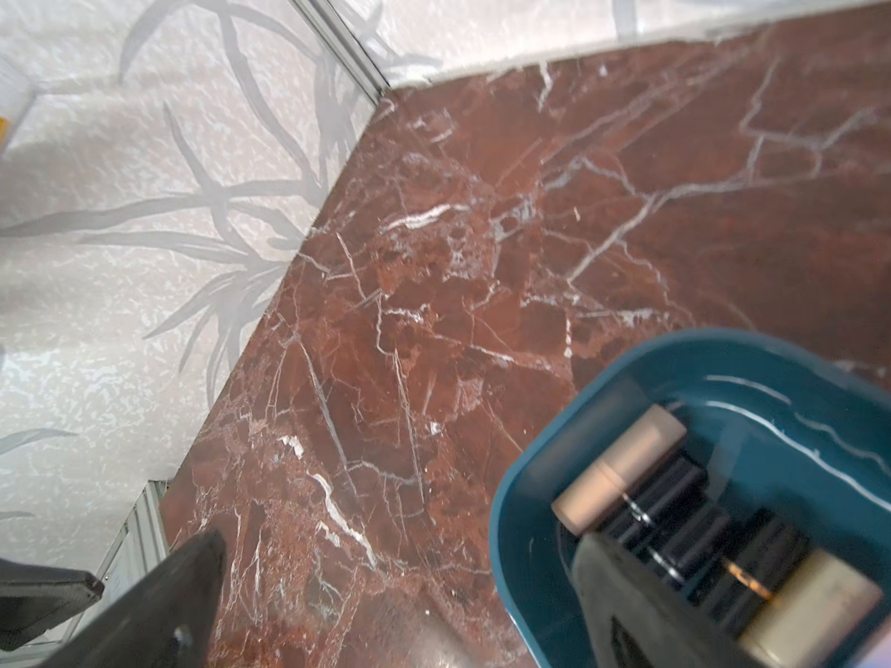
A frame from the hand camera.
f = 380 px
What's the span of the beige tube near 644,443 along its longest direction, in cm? Probably 8.3 cm.
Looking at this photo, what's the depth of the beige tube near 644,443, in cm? 20.9 cm, roughly.
